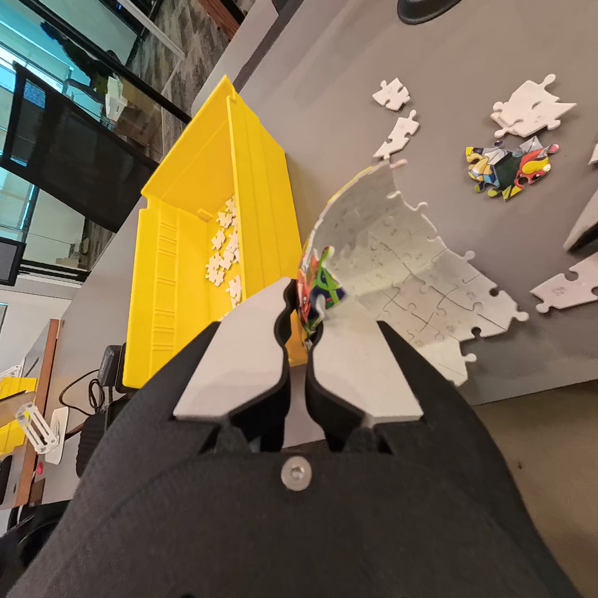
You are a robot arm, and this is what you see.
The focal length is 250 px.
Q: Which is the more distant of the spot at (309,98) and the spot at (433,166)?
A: spot at (309,98)
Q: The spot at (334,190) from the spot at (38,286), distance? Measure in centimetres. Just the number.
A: 535.5
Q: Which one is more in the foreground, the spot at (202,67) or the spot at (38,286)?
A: spot at (202,67)
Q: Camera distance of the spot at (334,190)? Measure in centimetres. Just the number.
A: 27.2
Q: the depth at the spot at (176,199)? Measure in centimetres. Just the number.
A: 39.0
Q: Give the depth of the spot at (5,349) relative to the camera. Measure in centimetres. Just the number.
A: 343.7
